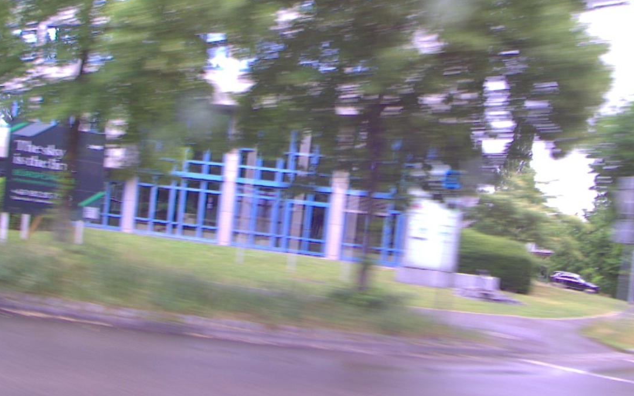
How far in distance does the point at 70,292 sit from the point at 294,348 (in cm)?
393

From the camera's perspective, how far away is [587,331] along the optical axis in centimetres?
1458

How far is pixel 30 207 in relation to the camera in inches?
800

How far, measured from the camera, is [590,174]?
1761 cm

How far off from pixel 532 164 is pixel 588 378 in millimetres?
4121

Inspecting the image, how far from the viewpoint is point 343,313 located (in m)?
10.4

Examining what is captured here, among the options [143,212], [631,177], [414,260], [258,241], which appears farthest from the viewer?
[143,212]

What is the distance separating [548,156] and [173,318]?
7583mm

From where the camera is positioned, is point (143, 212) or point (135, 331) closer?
point (135, 331)

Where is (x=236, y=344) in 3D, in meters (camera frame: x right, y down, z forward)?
(-1.24, 2.19, 8.97)

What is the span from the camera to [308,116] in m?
11.1

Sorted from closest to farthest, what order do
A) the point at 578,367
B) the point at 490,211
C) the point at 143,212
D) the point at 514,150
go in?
the point at 578,367
the point at 514,150
the point at 490,211
the point at 143,212

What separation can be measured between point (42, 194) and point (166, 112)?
11524mm

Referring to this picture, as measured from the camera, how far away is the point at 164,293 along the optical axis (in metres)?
10.2

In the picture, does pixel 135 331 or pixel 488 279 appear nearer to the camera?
pixel 135 331

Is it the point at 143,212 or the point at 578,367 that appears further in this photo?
the point at 143,212

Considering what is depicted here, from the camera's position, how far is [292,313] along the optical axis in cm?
988

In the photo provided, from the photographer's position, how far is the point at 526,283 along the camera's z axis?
23006 millimetres

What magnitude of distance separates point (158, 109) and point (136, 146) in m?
2.00

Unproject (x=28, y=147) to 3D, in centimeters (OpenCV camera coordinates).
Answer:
(-940, -152, 2032)

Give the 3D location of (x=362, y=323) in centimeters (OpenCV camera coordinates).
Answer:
(83, 215, 1015)

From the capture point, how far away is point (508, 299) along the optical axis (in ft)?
63.1

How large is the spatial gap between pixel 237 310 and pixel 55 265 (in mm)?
3094
